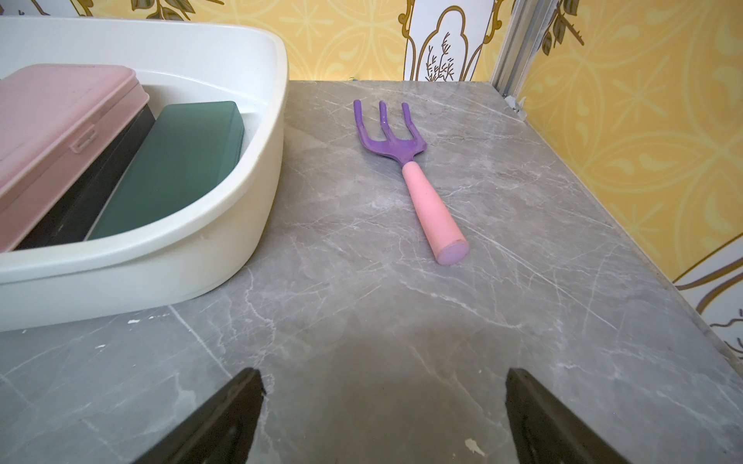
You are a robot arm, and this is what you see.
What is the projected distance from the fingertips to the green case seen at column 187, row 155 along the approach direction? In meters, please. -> 0.159m.
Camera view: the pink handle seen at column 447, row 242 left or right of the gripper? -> My answer: right.
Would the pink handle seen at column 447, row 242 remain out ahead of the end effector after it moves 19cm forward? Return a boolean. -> False
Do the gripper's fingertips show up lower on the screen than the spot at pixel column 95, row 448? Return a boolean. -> False.
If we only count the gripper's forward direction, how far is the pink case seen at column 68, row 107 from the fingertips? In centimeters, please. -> Roughly 15.1cm ahead of the tips.
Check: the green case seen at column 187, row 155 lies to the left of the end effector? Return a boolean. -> True
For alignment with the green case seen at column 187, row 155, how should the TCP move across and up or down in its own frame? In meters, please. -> Move 0.161m left and 0.045m up.
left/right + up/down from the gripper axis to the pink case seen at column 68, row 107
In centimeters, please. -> Shift 23.5cm left and 7.9cm up.
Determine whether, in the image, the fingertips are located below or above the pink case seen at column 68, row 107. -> In the image, the fingertips are below the pink case seen at column 68, row 107.
